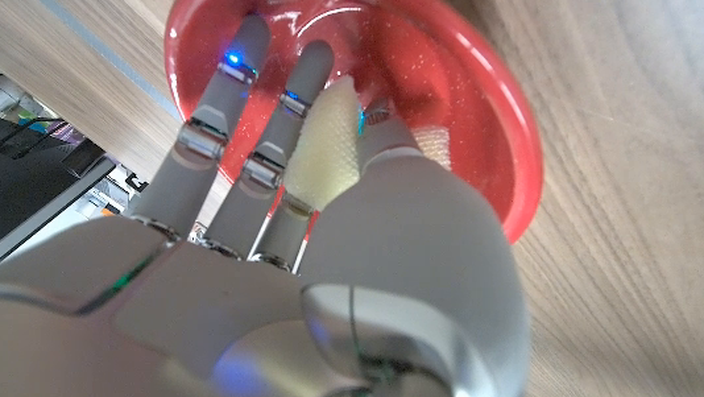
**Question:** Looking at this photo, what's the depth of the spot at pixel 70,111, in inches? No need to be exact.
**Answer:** The camera sees the spot at pixel 70,111 at a depth of 13 inches.

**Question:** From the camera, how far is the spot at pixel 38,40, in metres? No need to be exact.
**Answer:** The z-distance from the camera to the spot at pixel 38,40 is 0.24 metres.

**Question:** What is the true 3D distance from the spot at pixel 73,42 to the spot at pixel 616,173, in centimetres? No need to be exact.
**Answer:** The real-world distance between the spot at pixel 73,42 and the spot at pixel 616,173 is approximately 38 centimetres.

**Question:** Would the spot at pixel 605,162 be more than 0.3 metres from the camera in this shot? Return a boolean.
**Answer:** false

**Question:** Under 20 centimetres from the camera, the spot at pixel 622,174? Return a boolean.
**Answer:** true

